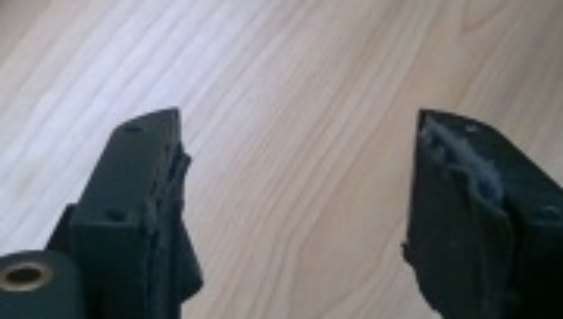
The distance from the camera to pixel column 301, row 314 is 7.6 in.
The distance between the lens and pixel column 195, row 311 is 7.3 in.
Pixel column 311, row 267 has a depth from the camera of 7.8 in.
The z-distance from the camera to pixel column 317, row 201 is 8.2 in.
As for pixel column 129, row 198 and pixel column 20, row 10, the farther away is pixel column 20, row 10.
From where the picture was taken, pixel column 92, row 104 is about 7.9 in away.
